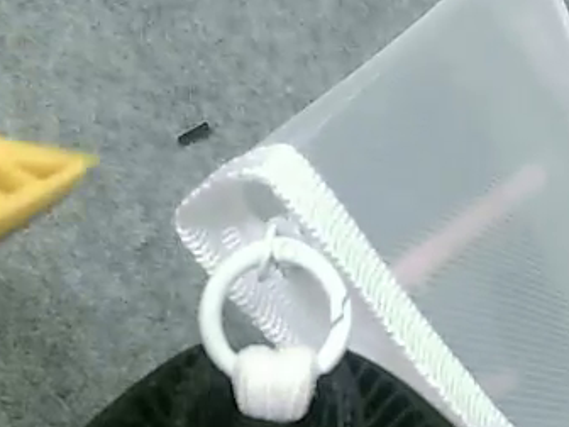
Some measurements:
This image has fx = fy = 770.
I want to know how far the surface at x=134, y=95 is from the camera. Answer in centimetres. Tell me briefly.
Roughly 29.6cm from the viewpoint.
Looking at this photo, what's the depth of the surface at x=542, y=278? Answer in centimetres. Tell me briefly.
Close to 29.1cm.
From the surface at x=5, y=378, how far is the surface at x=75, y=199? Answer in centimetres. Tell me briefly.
That's roughly 6.9cm.
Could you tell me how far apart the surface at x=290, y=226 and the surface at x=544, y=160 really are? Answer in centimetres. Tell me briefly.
Roughly 19.1cm.
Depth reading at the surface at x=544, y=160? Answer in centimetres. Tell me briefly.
Close to 30.4cm.
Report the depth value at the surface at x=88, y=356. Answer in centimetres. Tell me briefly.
Roughly 28.2cm from the viewpoint.
